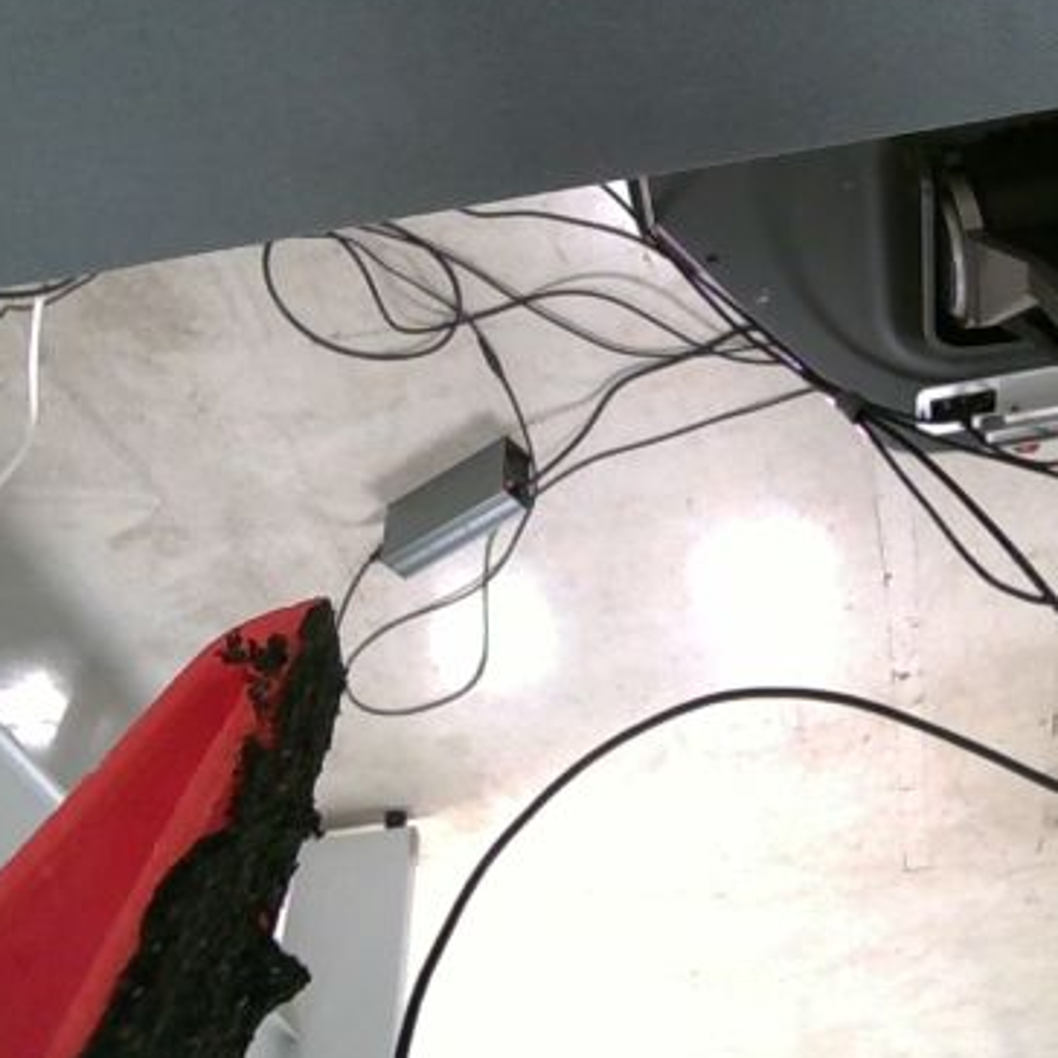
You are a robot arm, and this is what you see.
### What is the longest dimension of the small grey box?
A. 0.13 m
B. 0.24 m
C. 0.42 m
B. 0.24 m

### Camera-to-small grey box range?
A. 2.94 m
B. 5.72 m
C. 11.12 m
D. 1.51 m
D. 1.51 m

